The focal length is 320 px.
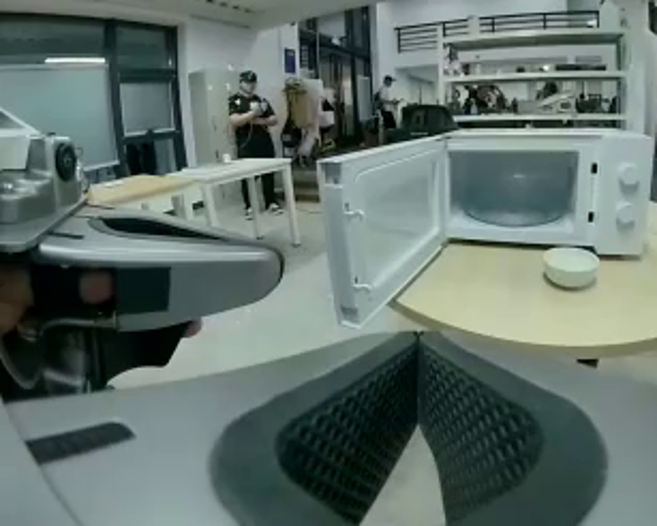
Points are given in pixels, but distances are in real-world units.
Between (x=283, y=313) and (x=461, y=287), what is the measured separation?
1619 millimetres

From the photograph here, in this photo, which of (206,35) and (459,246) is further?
(206,35)

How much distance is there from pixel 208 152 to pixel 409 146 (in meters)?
4.432

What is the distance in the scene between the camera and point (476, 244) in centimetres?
71.3

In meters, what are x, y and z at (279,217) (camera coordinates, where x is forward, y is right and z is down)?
(3.860, -0.580, -0.520)

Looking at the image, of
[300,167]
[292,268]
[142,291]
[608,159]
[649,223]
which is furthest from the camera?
[300,167]

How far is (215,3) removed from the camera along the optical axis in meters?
3.862

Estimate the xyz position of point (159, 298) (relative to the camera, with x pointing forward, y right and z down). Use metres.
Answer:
(0.139, -0.070, 0.017)

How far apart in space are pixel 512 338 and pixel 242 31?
581.5 cm

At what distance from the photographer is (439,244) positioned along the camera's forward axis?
69.6 cm

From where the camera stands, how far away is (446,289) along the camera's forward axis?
567 millimetres

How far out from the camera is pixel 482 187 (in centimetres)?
75.7

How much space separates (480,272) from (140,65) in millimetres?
5087

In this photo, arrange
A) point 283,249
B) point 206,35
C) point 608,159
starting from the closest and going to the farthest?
point 608,159
point 283,249
point 206,35

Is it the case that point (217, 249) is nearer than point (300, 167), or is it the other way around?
point (217, 249)

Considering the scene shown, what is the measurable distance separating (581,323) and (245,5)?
5678mm

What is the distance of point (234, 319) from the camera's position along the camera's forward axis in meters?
2.087

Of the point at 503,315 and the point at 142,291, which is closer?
the point at 142,291

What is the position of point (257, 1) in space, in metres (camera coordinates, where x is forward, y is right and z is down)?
(3.913, -1.298, -3.739)

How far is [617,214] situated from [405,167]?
1.410 ft

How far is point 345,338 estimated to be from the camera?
5.764 ft

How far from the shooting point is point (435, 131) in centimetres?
158.1

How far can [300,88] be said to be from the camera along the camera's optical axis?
5198 mm
